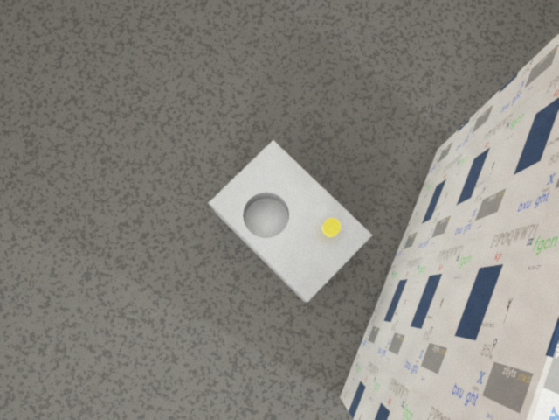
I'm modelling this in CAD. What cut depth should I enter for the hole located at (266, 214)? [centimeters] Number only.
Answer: 1.9
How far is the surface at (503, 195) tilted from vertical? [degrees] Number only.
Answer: 0
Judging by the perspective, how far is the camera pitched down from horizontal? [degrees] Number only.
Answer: 80
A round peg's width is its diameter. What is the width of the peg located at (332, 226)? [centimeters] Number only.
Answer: 1.1
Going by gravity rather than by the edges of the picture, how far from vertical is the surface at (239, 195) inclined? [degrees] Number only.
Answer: 90
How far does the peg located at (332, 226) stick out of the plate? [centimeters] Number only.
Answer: 0.9
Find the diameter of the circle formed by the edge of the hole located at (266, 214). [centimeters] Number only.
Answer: 2.8
